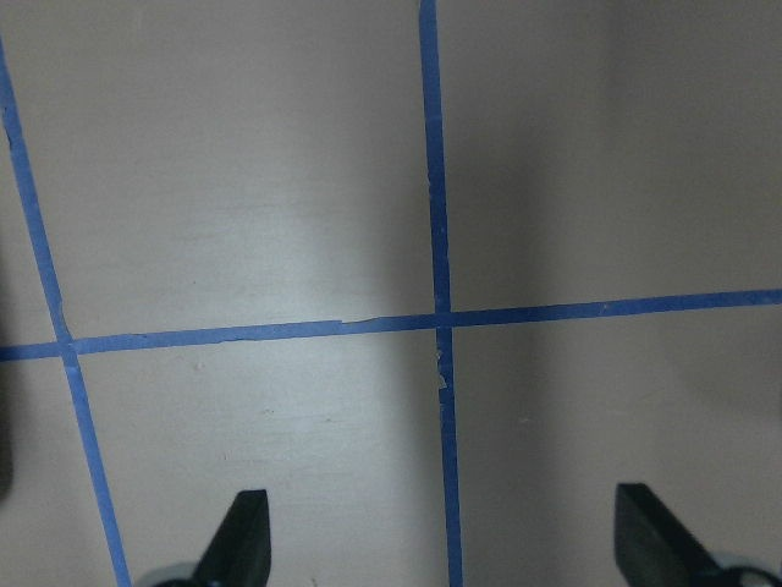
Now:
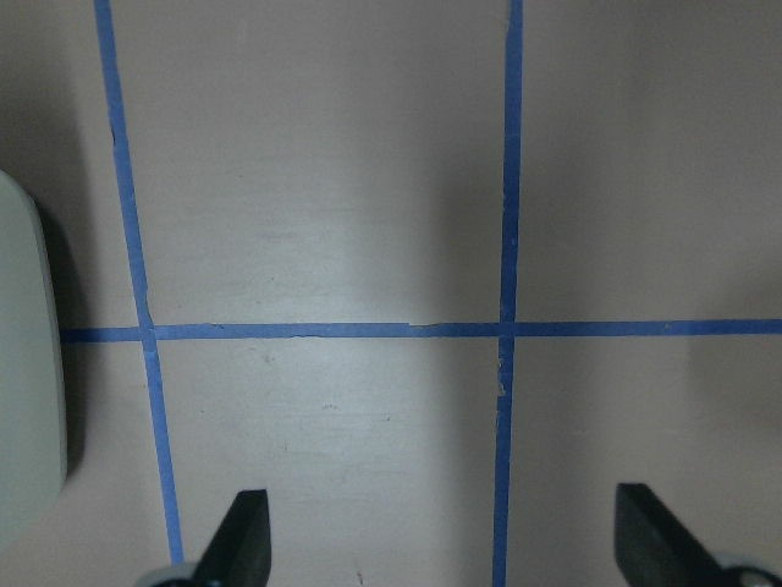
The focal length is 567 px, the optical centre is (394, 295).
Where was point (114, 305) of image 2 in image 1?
[27, 320]
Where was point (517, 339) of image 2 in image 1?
[455, 329]
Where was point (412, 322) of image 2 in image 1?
[344, 319]
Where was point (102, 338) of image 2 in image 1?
[18, 356]
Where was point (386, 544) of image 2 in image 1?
[338, 548]
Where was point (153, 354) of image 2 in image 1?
[75, 369]
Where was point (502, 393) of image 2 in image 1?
[443, 385]
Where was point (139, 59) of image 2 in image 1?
[30, 56]
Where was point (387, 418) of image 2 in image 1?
[328, 420]
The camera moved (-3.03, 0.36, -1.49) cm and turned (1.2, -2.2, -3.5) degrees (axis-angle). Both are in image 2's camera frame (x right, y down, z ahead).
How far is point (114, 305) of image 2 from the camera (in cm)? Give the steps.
Match in image 1: (27, 320)
Lens distortion: small
Corrected for the turn = (27, 320) rotated by (-1.2, 2.2, 3.5) degrees = (56, 310)
Disparity in x = 56 - 114 = -58 px
Pixels from centre = 56 - 394 = -338 px
Depth = (focal length * move right - pixels from centre * move ahead) / disparity = (567 * (-3.03) - (-338) * (-1.49)) / (-58) = (-1718.01 - 503.62) / (-58) = -2221.63 / (-58) = 38.3 cm
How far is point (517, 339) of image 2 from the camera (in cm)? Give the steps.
Match in image 1: (455, 329)
Lens distortion: small
Corrected for the turn = (455, 329) rotated by (-1.2, 2.2, 3.5) degrees = (475, 345)
Disparity in x = 475 - 517 = -42 px
Pixels from centre = 475 - 394 = 81 px
Depth = (focal length * move right - pixels from centre * move ahead) / disparity = (567 * (-3.03) - 81 * (-1.49)) / (-42) = (-1718.01 - (-120.69)) / (-42) = -1597.32 / (-42) = 38.0 cm
